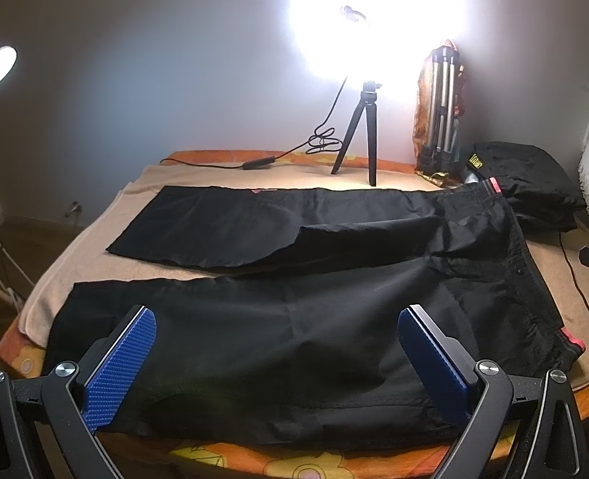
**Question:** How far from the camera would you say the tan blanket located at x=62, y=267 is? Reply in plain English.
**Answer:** Approximately 29.2 centimetres.

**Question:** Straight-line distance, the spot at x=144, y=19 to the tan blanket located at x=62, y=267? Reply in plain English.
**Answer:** Approximately 53.2 centimetres.

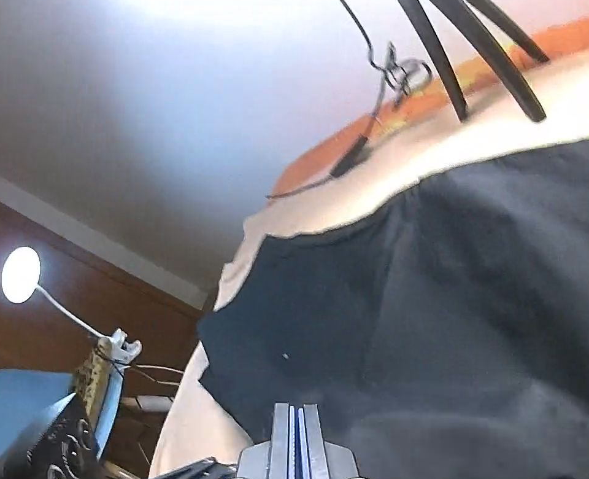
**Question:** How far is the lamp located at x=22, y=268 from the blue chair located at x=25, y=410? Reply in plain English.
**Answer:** About 59.0 centimetres.

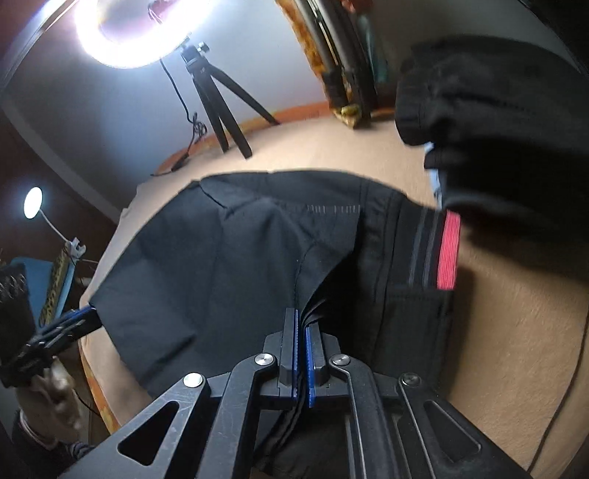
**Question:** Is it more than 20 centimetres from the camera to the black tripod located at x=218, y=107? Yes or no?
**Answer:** yes

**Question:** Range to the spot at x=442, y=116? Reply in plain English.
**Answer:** Looks like 9.3 centimetres.

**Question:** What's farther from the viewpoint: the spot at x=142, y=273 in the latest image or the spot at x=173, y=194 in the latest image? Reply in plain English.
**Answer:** The spot at x=173, y=194 in the latest image, by depth.

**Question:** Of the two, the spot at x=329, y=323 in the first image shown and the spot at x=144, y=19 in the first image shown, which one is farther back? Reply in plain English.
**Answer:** The spot at x=144, y=19 in the first image shown is farther.

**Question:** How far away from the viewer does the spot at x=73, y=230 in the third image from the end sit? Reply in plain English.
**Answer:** The depth is 83.2 centimetres.

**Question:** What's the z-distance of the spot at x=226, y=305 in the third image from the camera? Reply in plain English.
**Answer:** Estimated at 16.8 centimetres.

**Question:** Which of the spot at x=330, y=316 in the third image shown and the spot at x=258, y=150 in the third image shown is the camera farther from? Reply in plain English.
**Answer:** It would be the spot at x=258, y=150 in the third image shown.

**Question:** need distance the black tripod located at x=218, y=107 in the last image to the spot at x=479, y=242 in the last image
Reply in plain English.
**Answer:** 34.2 centimetres

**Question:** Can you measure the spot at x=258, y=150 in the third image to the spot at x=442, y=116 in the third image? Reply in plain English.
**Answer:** The distance is about 28.2 centimetres.

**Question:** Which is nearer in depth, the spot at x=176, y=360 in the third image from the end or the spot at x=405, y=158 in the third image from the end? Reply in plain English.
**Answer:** Looks like the spot at x=176, y=360 in the third image from the end.

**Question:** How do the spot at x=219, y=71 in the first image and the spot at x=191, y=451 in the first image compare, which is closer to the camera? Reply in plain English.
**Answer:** I'd say the spot at x=191, y=451 in the first image.

